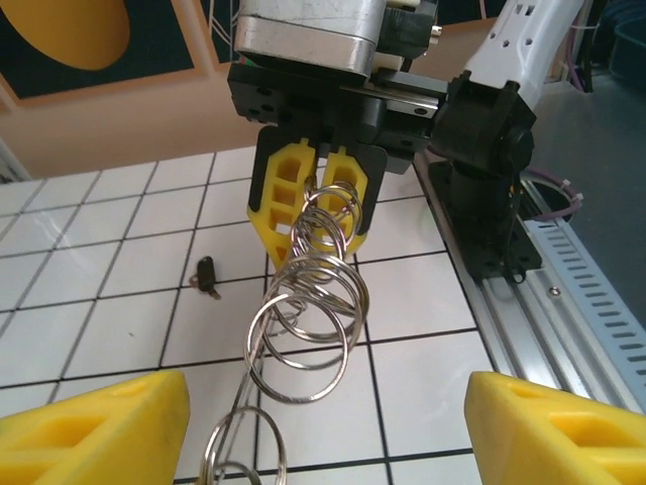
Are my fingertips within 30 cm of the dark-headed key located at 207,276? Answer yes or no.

No.

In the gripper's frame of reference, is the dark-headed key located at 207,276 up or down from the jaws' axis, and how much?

Down 15.6 cm.

